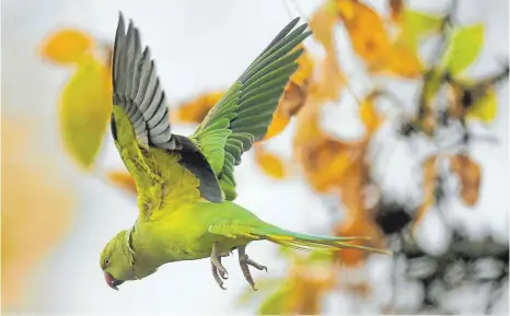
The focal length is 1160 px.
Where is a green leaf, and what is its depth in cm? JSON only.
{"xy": [85, 112], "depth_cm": 109.7}
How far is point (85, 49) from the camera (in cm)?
115.4
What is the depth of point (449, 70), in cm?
132.7
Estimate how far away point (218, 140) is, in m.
1.103
